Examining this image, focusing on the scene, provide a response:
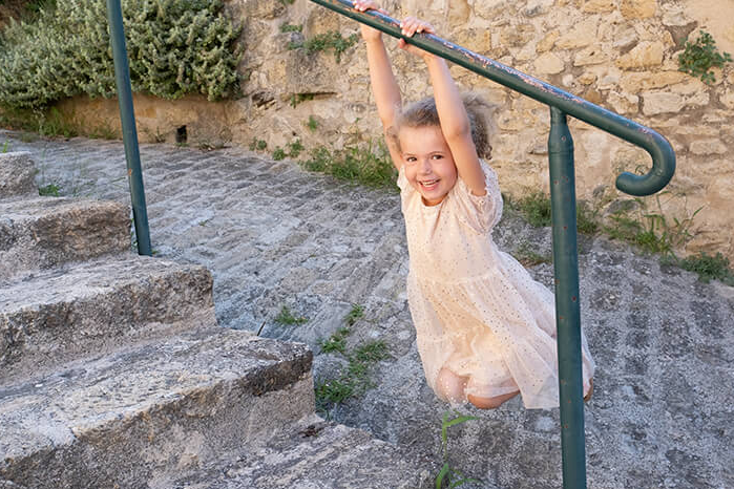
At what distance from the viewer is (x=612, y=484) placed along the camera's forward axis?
207 cm

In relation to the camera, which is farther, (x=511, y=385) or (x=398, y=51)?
(x=398, y=51)

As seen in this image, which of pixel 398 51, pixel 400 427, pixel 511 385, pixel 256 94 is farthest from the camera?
pixel 256 94

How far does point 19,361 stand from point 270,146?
4.07 meters

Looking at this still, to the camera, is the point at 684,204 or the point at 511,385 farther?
the point at 684,204

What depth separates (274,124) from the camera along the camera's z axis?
5.62 metres

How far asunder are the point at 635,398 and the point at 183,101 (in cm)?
481

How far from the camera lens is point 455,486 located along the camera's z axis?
204 centimetres

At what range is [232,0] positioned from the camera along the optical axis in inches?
228

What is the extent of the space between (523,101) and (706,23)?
104cm

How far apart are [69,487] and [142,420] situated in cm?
20

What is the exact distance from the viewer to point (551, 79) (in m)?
4.03

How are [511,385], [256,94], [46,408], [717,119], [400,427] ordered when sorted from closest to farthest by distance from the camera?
1. [46,408]
2. [511,385]
3. [400,427]
4. [717,119]
5. [256,94]

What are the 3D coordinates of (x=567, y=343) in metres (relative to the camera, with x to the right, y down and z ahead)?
(0.41, 0.20, 1.39)

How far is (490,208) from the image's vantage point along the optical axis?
177cm

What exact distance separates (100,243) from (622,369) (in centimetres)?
207

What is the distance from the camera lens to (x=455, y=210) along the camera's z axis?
5.80 feet

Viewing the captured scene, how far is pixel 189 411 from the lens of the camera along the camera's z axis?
1632 mm

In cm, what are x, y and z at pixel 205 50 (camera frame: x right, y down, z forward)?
(-137, -163, 567)

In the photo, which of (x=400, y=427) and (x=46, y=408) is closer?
(x=46, y=408)

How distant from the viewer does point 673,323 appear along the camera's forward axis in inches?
120

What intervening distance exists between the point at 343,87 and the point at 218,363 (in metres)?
3.64

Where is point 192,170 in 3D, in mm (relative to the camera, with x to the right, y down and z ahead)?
(-1353, -573, 5175)
